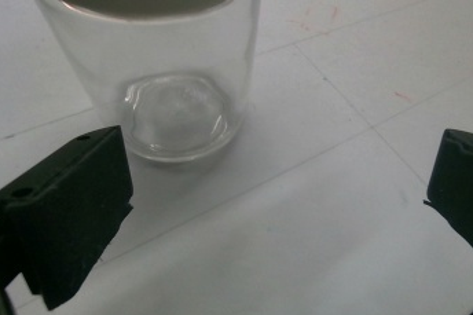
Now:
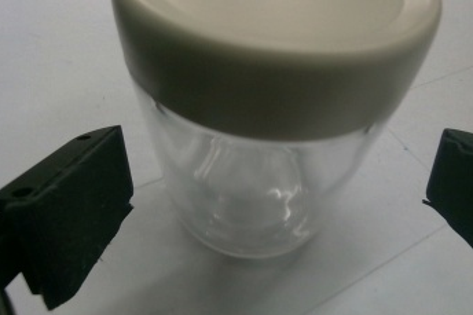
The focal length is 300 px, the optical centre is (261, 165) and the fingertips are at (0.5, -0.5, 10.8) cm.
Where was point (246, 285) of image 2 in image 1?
[178, 182]
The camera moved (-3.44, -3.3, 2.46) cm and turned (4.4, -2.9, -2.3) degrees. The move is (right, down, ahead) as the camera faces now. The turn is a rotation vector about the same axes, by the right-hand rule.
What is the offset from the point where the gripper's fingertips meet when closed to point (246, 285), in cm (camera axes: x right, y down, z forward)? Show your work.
Same point in image 1: (178, 182)
Lens distortion: small
Without the rotation = (178, 182) rotated by (-4.4, 2.9, 2.3) degrees = (193, 202)
Disparity in y = 202 - 285 = -83 px
Pixels from centre = 202 - 165 = 37 px
Depth = (focal length * move down - pixels from centre * move ahead) / disparity = (300 * (-3.3) - 37 * 2.46) / (-83) = (-990 - 91.02) / (-83) = -1081.02 / (-83) = 13.0 cm
Right of the camera = (x - centre x) * depth / focal length = (246 - 261) * 13.0 / 300 = -0.7 cm
Down from the camera = (y - centre y) * depth / focal length = (285 - 165) * 13.0 / 300 = 5.2 cm
From the fingertips = (right, down, depth) - fingertips = (-0.7, 5.2, 13.0) - (0.5, -0.5, 10.8) = (-1.2, 5.7, 2.2) cm
If I closed now, would that point be between the fingertips? no
